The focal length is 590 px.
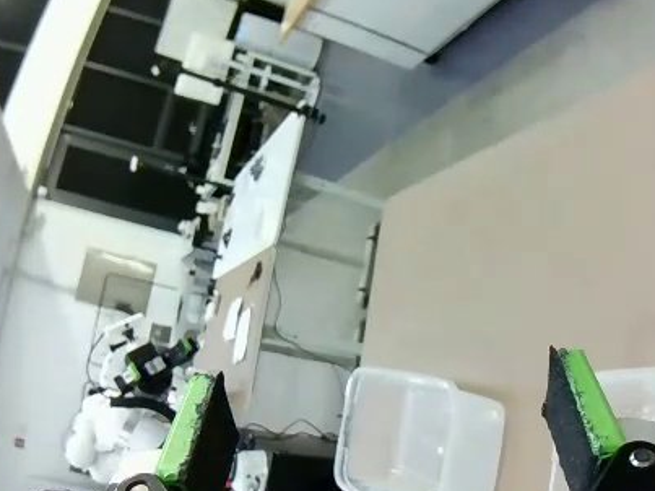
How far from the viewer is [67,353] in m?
5.447

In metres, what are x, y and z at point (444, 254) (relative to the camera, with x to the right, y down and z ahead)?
(0.202, 0.016, 1.013)

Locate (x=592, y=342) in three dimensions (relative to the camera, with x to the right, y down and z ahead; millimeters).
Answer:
(308, 114, 639)

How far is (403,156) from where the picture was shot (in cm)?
322.6

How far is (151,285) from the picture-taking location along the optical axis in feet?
19.505

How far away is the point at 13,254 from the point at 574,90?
5438 millimetres

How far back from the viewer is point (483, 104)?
2.565 metres

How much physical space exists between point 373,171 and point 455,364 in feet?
8.985

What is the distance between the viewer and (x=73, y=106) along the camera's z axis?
544.2 centimetres

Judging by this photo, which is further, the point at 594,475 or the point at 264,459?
the point at 264,459

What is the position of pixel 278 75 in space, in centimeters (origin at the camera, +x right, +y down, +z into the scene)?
(-41.5, -140.7, 478.1)

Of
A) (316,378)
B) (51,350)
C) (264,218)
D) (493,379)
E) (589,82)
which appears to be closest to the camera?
(493,379)

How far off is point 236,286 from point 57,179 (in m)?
4.187

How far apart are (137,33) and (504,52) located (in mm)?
4363

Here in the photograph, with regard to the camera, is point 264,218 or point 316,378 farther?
point 316,378

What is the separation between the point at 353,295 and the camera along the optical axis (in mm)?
3368

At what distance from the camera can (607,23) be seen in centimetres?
186.2

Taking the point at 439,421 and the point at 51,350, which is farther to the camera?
the point at 51,350

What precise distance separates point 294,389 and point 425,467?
2320 millimetres

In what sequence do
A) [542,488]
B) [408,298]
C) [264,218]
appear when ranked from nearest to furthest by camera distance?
[542,488], [408,298], [264,218]

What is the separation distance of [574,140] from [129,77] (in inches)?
221.67

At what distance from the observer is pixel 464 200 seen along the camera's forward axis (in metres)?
0.992

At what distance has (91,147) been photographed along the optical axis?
231.06 inches
